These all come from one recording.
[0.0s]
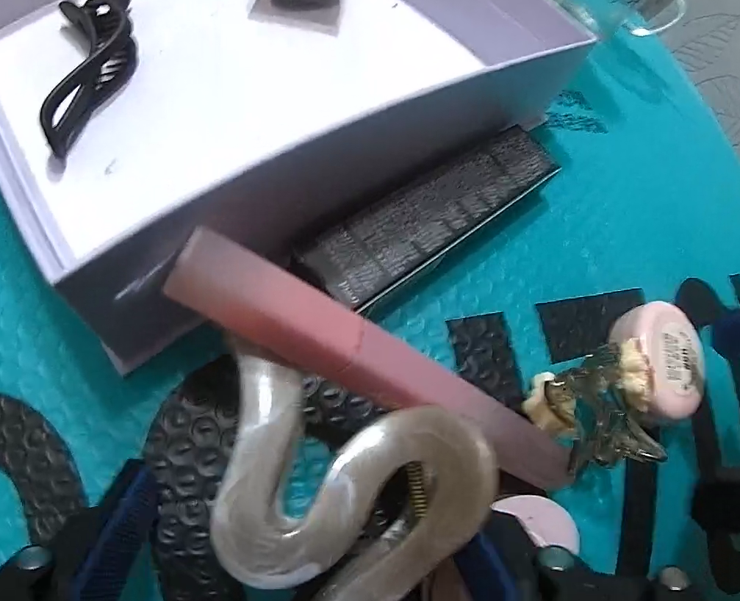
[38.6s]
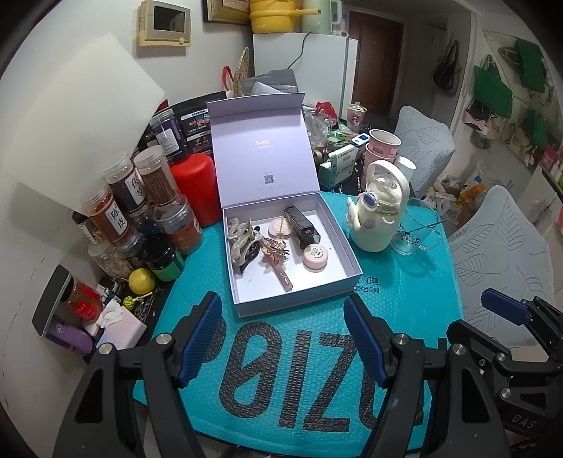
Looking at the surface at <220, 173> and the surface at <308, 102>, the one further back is the surface at <308, 102>.
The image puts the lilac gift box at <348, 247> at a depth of 38.5 centimeters.
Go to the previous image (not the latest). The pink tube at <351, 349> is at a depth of 9.1 centimeters.
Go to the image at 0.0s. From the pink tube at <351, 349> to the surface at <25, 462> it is 10.2 centimeters.
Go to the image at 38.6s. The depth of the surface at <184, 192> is 40.6 centimeters.
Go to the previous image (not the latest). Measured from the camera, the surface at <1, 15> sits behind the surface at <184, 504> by 3.8 centimeters.
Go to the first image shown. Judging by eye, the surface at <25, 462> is 9.6 centimeters from the camera.
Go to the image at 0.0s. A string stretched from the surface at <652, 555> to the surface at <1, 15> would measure 40.4 centimeters.
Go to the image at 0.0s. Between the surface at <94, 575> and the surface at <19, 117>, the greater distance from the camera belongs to the surface at <19, 117>.
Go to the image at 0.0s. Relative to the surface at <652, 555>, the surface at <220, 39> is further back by 3.3 centimeters.
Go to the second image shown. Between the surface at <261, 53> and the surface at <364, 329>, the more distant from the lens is the surface at <261, 53>.
